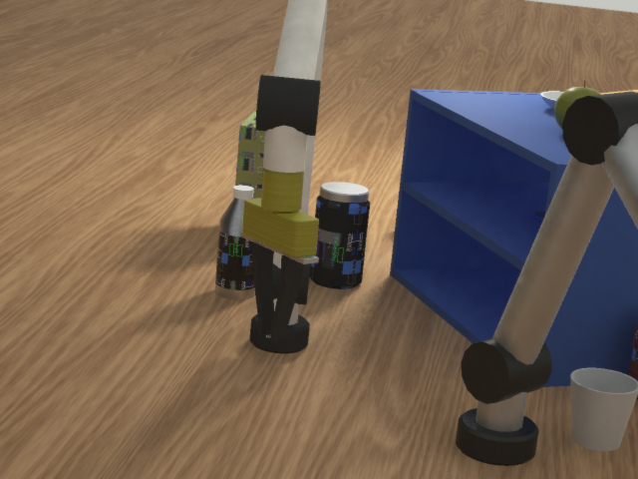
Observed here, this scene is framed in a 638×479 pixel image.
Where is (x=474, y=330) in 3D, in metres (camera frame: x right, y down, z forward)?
(0.219, 0.129, 2.052)

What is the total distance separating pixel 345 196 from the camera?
7.138 ft

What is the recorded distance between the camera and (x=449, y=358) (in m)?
1.972

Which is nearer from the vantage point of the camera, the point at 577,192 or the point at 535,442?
the point at 577,192

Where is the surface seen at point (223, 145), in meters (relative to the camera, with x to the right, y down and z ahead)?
(-0.203, -0.201, 3.100)

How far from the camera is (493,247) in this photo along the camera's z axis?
6.479 ft

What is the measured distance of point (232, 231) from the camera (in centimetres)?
209.8

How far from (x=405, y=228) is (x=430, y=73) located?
2.051m

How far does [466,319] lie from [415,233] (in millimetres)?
242

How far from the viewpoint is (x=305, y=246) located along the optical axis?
1580 millimetres

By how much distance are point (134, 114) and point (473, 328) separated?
147.3 cm

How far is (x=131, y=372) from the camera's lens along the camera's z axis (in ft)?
5.961

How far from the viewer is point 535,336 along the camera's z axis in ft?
5.295

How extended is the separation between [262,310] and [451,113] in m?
0.577

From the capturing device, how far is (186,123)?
3280 mm

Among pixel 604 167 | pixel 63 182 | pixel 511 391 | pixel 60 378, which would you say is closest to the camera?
pixel 604 167

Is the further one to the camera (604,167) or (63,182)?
(63,182)
